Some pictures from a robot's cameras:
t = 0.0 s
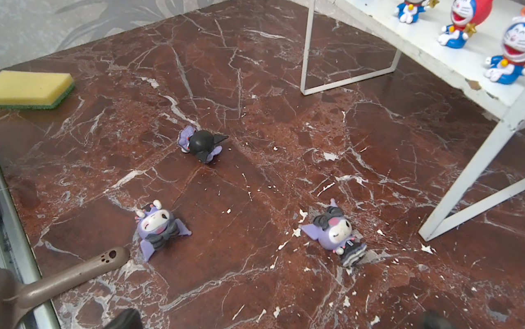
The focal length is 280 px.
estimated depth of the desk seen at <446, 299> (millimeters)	262
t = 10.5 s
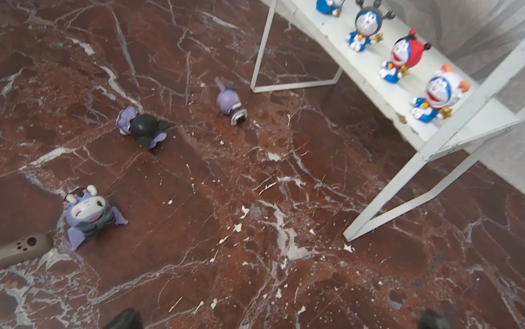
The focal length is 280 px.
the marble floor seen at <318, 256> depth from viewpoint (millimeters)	333
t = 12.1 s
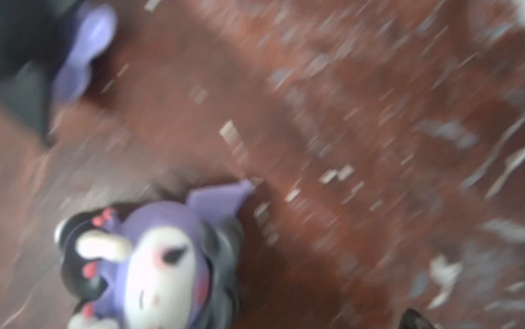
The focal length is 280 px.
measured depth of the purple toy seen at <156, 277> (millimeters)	66
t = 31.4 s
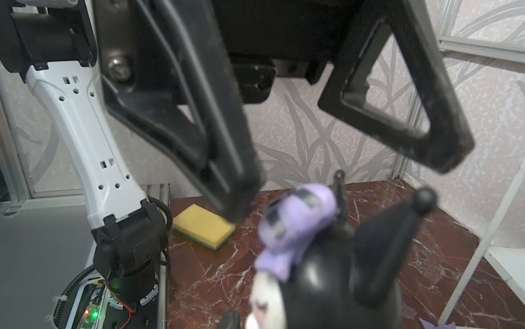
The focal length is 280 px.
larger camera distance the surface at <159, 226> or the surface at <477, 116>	surface at <477, 116>
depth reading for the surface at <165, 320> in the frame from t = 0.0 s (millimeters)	257
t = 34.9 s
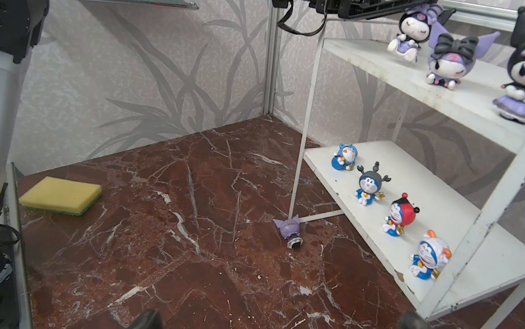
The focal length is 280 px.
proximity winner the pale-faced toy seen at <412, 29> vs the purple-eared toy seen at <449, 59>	purple-eared toy
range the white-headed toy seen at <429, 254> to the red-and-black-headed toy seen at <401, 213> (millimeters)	55
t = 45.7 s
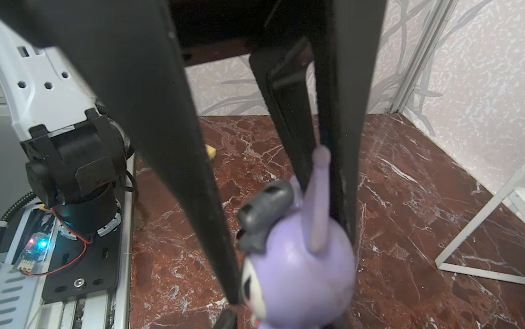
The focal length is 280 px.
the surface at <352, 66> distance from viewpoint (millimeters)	67
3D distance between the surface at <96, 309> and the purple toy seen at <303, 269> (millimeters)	334
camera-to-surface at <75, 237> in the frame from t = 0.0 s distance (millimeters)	312
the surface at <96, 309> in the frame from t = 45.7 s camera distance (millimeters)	311
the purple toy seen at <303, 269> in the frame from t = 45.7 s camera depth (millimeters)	66
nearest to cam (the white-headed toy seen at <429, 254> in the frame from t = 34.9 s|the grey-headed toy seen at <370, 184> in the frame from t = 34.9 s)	white-headed toy
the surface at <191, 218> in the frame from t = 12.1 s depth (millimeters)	79
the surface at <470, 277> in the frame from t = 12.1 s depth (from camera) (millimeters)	99
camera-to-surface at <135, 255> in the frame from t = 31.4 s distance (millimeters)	364
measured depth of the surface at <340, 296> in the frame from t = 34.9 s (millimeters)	448
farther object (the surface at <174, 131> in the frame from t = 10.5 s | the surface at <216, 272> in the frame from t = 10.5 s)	surface at <174, 131> in the frame from t = 10.5 s
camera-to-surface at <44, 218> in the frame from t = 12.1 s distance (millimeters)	102
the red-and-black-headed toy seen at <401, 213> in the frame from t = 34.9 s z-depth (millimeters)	315
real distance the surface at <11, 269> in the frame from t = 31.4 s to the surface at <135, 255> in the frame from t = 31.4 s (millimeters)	274
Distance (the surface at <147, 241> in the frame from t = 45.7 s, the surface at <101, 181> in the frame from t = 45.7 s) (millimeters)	113
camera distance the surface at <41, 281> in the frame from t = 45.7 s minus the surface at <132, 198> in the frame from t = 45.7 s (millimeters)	-109
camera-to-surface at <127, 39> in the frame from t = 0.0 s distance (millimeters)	613
